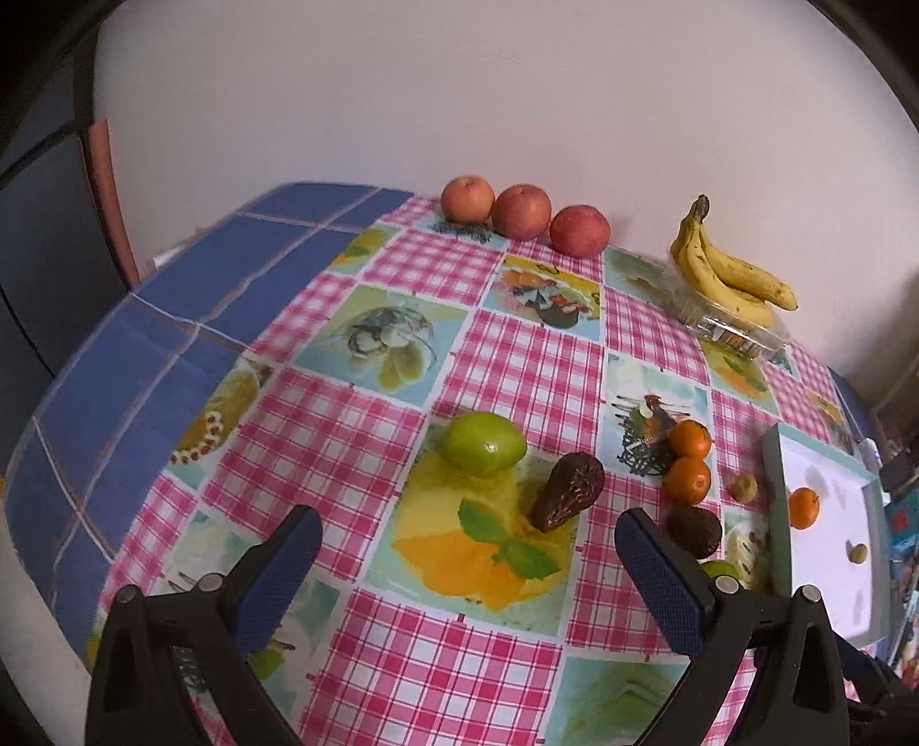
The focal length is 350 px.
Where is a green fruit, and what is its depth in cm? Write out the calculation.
Pixel: (483, 444)
Endpoints: (448, 427), (517, 461)
Size in pixels = sqrt((517 - 448)**2 + (461 - 427)**2) = 77 px
Real size ~ 4.7 cm
Depth = focal length * real size / size in pixels = 350 * 4.7 / 77 = 21.4 cm
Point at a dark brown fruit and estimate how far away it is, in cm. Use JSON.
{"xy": [572, 488], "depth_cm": 19.8}
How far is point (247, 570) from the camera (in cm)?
6.8
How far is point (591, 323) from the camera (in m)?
0.327
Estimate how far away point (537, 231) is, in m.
0.406
